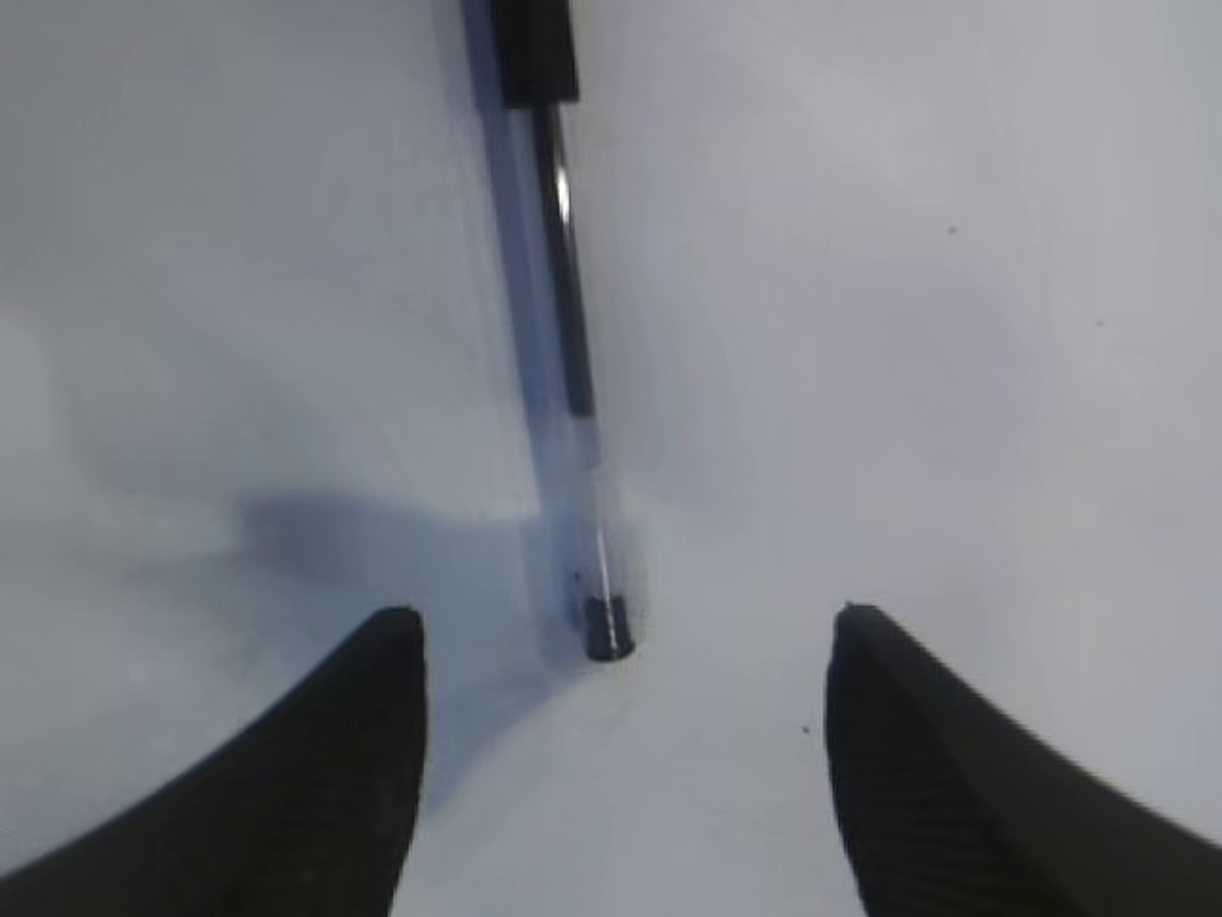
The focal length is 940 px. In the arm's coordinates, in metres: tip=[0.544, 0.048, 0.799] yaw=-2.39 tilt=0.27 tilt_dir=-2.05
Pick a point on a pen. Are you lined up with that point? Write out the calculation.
Pen: at (537, 56)
Going straight down, the gripper lands at: (582, 581)
Error right in the image ≈ -0.007 m
Error up in the image ≈ 0.076 m
Image right, in the arm's axes = (cos(yaw), sin(yaw)) = (cos(-2.39), sin(-2.39)) = (-0.731, -0.683)
Image up, in the arm's axes = (-sin(yaw), cos(yaw)) = (0.683, -0.731)
Move = error right * image right + error up * image up = -0.007 * (-0.731, -0.683) + 0.076 * (0.683, -0.731) = (0.057, -0.051) m
New position = tip + move = (0.544, 0.048) + (0.057, -0.051) = (0.601, -0.003) m
Distance to move = sqrt(0.057^2 + (-0.051)^2) = 0.076 m
Lined up (within 0.02 m)? 0.076 >= 0.02, so no
